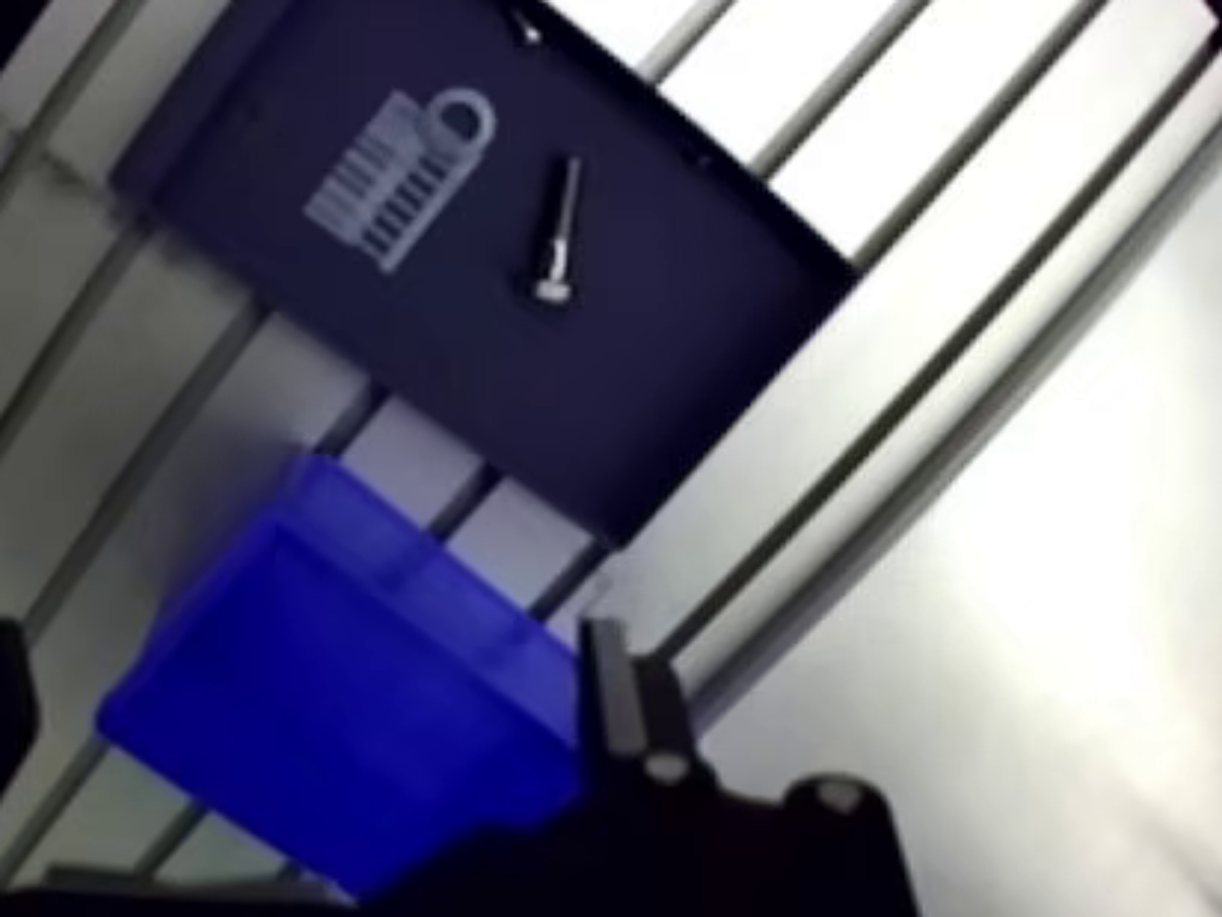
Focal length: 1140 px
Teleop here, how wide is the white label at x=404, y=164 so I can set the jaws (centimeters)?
3.6 centimeters or so.

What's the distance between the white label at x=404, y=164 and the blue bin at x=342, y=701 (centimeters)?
Best guess: 20.4 centimeters.

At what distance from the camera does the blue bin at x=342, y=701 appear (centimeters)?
Close to 43.5 centimeters.

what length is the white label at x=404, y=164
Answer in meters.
Somewhere around 0.063 meters.

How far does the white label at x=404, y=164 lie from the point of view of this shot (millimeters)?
Maybe 353 millimeters.

